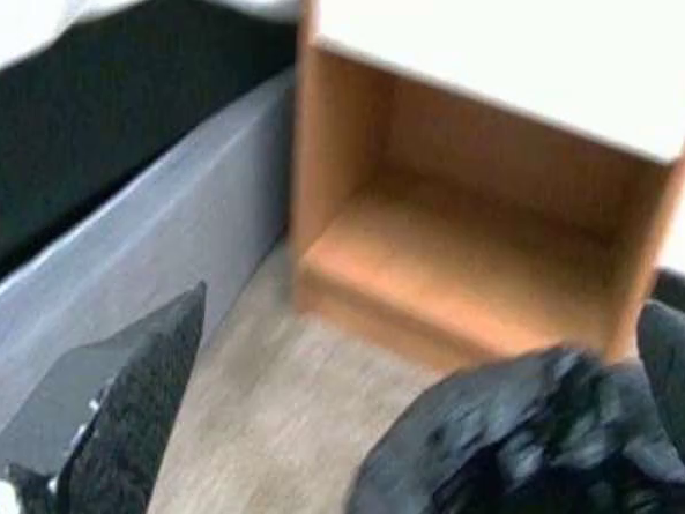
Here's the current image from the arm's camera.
larger camera distance the surface at (284, 302) or the surface at (21, 192)	surface at (284, 302)
larger camera distance the surface at (522, 179) or the surface at (648, 75)	surface at (522, 179)
larger camera distance the surface at (319, 106) or the surface at (65, 336)	surface at (319, 106)
the surface at (131, 124) camera range (cm)	53.7
